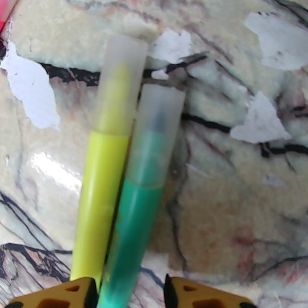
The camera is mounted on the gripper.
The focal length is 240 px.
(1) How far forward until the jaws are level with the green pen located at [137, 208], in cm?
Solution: 1 centimeter
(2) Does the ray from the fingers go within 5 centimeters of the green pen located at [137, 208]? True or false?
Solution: true
